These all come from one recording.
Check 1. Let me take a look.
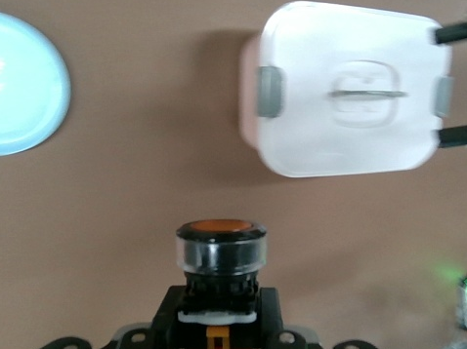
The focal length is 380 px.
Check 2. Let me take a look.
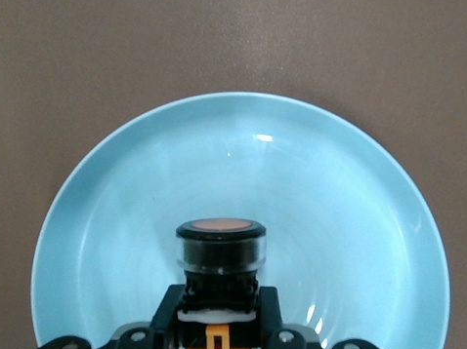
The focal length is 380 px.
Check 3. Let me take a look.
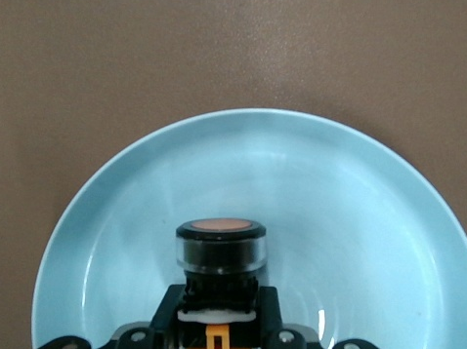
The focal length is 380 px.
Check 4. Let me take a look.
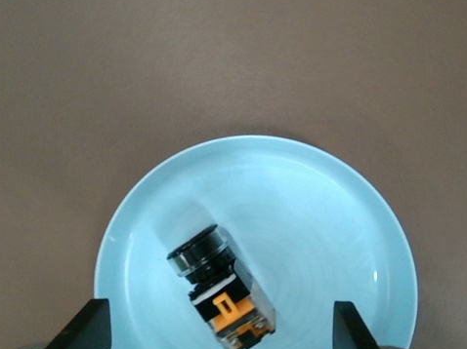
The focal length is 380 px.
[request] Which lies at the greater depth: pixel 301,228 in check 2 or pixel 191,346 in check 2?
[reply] Farther: pixel 301,228 in check 2
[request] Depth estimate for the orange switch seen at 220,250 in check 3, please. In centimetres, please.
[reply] Depth: 13.3 centimetres.
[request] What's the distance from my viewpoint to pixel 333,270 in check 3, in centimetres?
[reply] Somewhere near 16.4 centimetres.
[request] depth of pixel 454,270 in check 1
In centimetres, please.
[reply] 93.9 centimetres.
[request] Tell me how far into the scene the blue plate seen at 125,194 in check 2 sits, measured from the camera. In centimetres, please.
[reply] Looks like 17.9 centimetres.
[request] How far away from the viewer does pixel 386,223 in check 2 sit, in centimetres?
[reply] I'd estimate 17.4 centimetres.
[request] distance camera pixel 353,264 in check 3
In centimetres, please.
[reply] Pixel 353,264 in check 3 sits about 16.3 centimetres away.
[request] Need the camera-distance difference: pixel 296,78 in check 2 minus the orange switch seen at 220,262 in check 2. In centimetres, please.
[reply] The gap is 4.7 centimetres.
